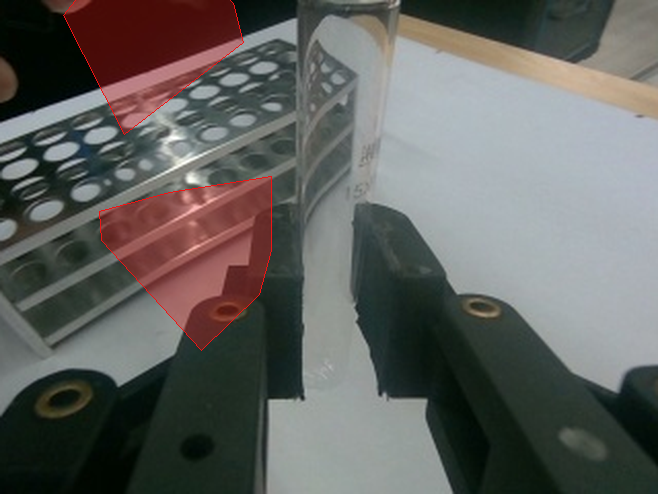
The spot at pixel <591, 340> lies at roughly 23.0 cm from the camera.
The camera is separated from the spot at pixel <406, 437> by 19.8 cm.
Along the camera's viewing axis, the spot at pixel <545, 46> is 151.1 cm out.
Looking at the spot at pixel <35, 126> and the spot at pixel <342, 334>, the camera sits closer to the spot at pixel <342, 334>.
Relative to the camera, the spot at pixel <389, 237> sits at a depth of 8.0 cm.
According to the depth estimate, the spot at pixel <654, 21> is 220.1 cm from the camera.
